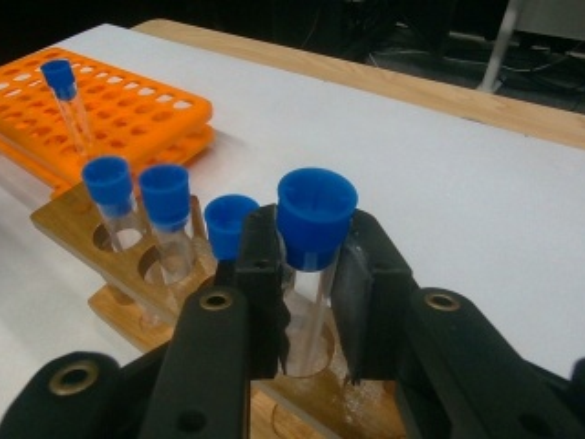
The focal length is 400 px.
the wooden rack at 75,224 distance from point 551,247 ... 27.9 cm
further back: the wooden rack at 75,224 or point 150,41 ... point 150,41
more distant: point 340,267 or point 551,247 ... point 551,247
point 170,319 depth (from camera) ... 13.8 cm
point 395,114 camera range ... 38.5 cm
measured depth of point 518,302 ... 23.7 cm
point 505,196 observed depth ... 30.0 cm
point 518,302 to point 340,267 dist ... 19.6 cm
